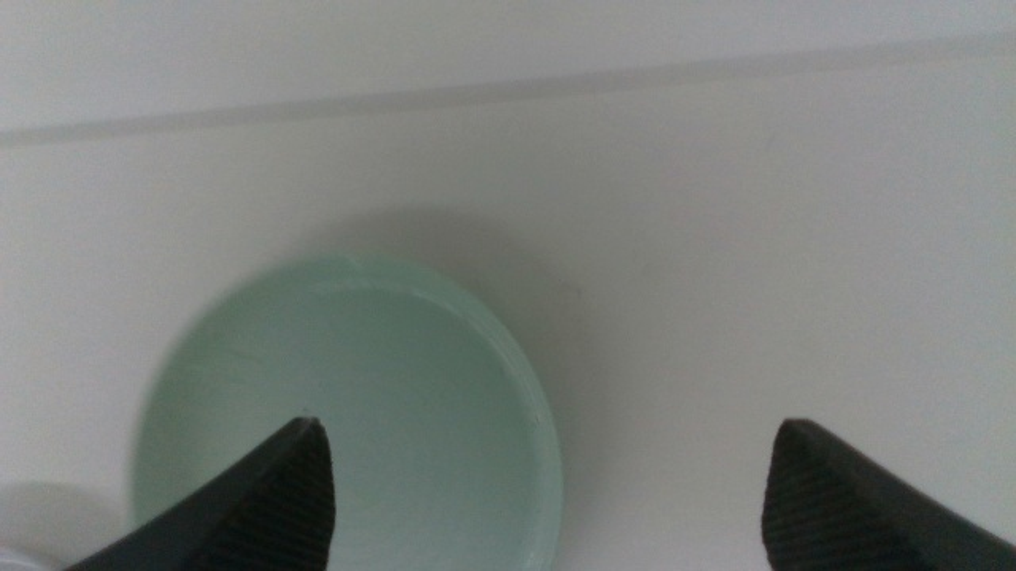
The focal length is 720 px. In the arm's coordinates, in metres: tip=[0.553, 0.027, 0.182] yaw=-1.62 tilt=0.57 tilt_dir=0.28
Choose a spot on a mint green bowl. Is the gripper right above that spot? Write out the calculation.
Mint green bowl: at (351, 419)
Spot straight below the gripper: (614, 450)
Error right in the image ≈ -0.117 m
Error up in the image ≈ 0.011 m
Image right, in the arm's axes = (cos(yaw), sin(yaw)) = (cos(-1.62), sin(-1.62)) = (-0.049, -0.999)
Image up, in the arm's axes = (-sin(yaw), cos(yaw)) = (0.999, -0.049)
Move = error right × image right + error up × image up = -0.117 × (-0.049, -0.999) + 0.011 × (0.999, -0.049) = (0.017, 0.116) m
Target = tip + move = (0.553, 0.027) + (0.017, 0.116) = (0.570, 0.143) m
Length of the move = √(0.017² + 0.116²) = 0.117 m
Lined up (within 0.02 m)? 0.117 ≥ 0.02, so no
